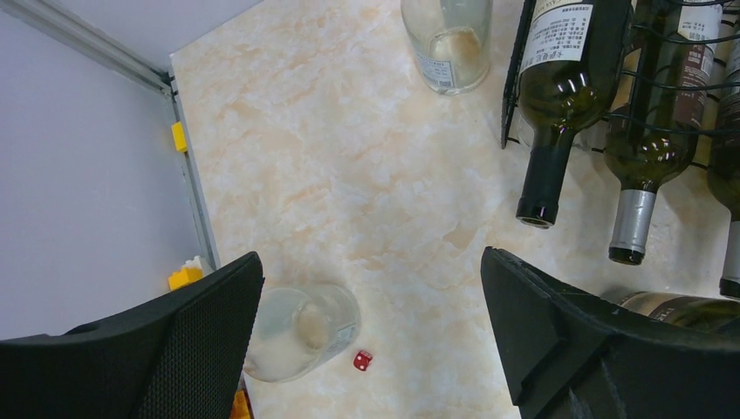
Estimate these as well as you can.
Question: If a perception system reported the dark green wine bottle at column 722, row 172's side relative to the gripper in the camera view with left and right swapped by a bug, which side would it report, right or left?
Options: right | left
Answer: left

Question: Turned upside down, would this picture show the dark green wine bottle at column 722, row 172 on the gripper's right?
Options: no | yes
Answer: no

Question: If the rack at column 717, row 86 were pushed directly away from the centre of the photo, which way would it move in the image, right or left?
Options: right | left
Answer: right

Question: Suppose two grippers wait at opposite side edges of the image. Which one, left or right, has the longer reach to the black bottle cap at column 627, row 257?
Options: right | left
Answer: left

